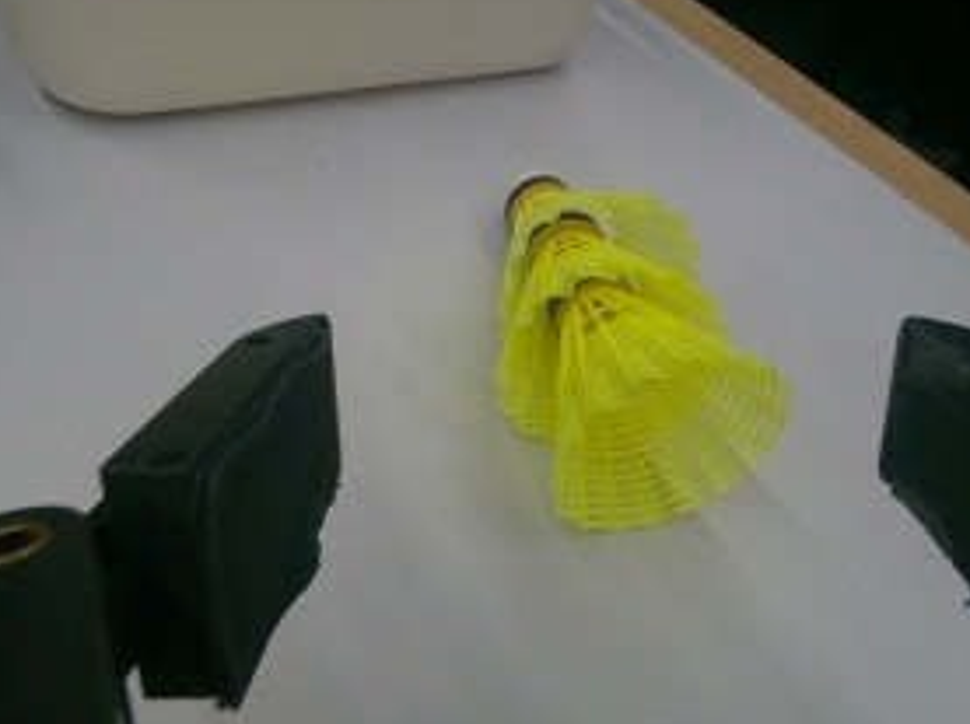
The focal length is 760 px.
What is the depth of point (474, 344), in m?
0.24
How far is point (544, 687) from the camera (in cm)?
17.6
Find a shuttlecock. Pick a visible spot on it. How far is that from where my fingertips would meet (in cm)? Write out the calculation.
Where the fingertips would meet: at (605, 355), depth ≈ 11.2 cm
Shuttlecock: at (656, 407), depth ≈ 21.9 cm
Forward = object depth − fingertip depth = 21.9 − 11.2 = 10.7 cm
Right of the fingertips ≈ 2.3 cm
Down from the fingertips ≈ 2.1 cm
Distance = √(forward² + right² + down²) = √(10.7² + 2.3² + 2.1²) = 11.1 cm
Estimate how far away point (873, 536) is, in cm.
23.1
